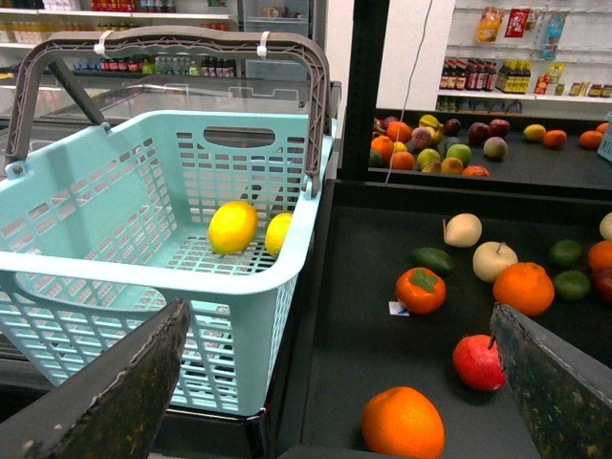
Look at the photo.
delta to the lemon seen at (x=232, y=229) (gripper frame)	Left: 4.3 inches, then down: 7.5 inches, then forward: 15.0 inches
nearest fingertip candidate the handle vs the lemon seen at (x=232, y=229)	The handle
